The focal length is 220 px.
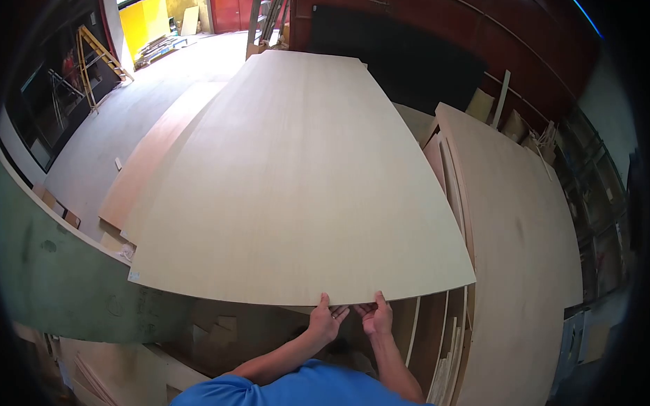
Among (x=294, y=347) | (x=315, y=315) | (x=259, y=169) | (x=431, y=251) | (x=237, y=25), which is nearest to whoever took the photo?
(x=294, y=347)

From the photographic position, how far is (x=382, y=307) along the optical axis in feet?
1.62

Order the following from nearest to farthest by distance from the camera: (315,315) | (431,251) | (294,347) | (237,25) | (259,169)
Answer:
(294,347) → (315,315) → (431,251) → (259,169) → (237,25)

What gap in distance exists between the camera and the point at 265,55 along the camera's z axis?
182.3cm

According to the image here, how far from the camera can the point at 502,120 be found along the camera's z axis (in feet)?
7.50

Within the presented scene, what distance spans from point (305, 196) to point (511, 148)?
1943 mm

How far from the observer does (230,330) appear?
1212 millimetres

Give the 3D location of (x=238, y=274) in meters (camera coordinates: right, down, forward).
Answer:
(-0.243, 0.202, 0.547)

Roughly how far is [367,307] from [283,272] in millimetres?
257

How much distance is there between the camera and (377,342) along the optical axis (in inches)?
17.51

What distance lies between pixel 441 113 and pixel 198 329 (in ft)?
7.94

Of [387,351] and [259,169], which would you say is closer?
[387,351]

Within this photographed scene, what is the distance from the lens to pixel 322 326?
1.416ft

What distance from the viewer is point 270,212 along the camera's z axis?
0.68m

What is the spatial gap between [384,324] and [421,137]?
6.632 ft

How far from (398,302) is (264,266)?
1.996 feet

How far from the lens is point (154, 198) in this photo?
2.400 ft

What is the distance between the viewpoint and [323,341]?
416mm

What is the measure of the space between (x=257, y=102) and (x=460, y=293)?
4.730 feet

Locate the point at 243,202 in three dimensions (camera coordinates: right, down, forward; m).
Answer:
(-0.272, 0.000, 0.687)

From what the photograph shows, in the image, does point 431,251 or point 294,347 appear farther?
point 431,251

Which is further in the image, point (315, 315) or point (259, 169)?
point (259, 169)

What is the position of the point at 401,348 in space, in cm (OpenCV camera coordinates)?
(31.8, 59.0, 68.3)
